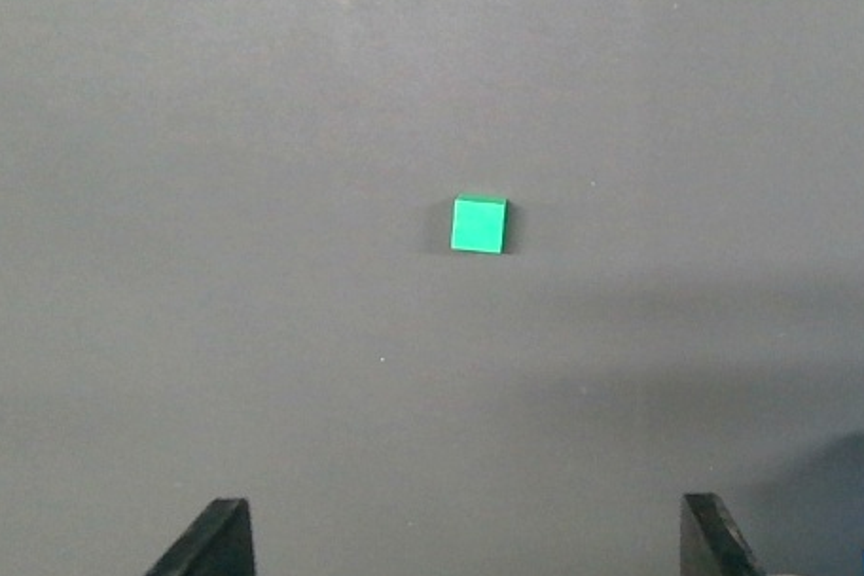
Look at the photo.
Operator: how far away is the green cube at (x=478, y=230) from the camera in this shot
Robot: Approximately 54.2 cm.
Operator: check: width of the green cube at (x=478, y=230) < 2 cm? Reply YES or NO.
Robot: NO.
